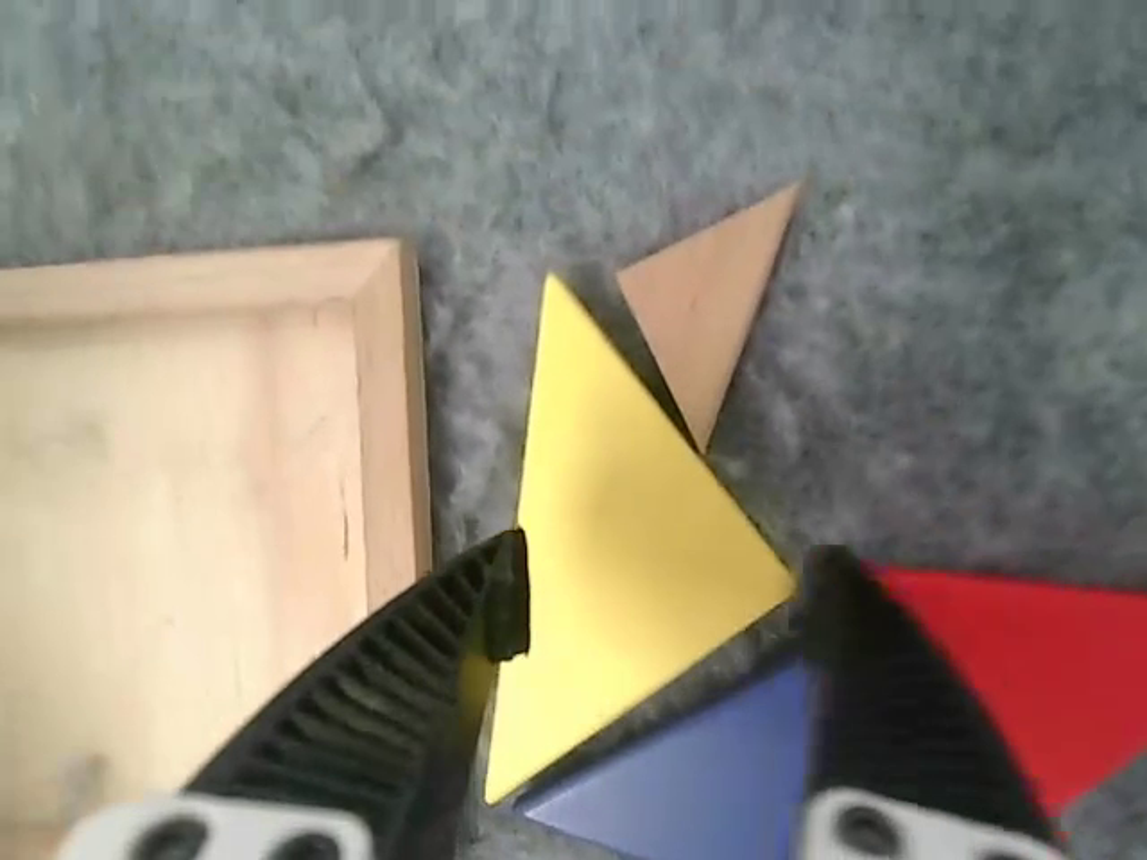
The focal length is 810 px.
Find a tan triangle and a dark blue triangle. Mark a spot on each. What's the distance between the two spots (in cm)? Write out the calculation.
Tan triangle: at (708, 305), depth ≈ 13.9 cm
Dark blue triangle: at (701, 780), depth ≈ 14.1 cm
Difference across the image ≈ 8.2 cm
Depth difference = 14.1 - 13.9 = 0.2 cm
Distance = √(difference across the image² + depth difference²) = √(8.2² + 0.2²) = 8.2 cm
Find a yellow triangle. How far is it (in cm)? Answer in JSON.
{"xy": [619, 520], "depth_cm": 14.3}
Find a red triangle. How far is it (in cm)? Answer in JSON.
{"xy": [1004, 674], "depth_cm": 13.3}
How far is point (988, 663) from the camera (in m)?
0.134
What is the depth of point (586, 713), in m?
0.143
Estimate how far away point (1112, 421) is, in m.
0.137
